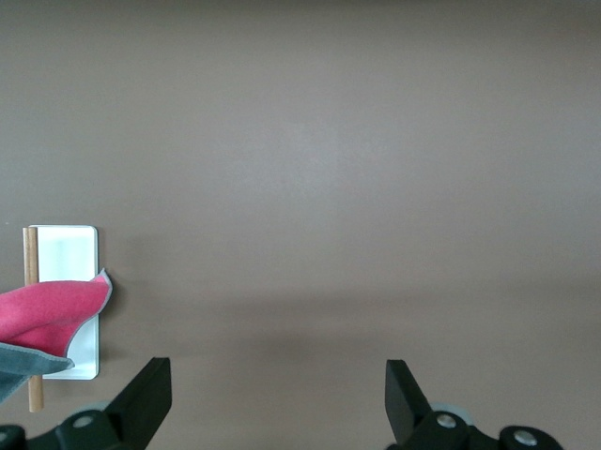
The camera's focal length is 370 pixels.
please estimate depth for the towel at <47, 310>
A rough figure will do. 465 millimetres.
please estimate depth for the surface at <359, 376>
A rough figure will do. 565 millimetres.
please estimate depth for the surface at <21, 344>
A rough figure will do. 459 millimetres.
please estimate depth for the surface at <362, 126>
A rough figure will do. 544 millimetres.
please estimate depth for the surface at <512, 307>
A rough figure will do. 554 millimetres.
please estimate depth for the surface at <546, 235>
A rough figure will do. 547 millimetres.
How far back from the lens is the surface at <17, 332>? A rough figure will do. 447 millimetres.
How far from the surface at <512, 307> is the towel at <47, 310>? A rough figure will do. 656 millimetres.
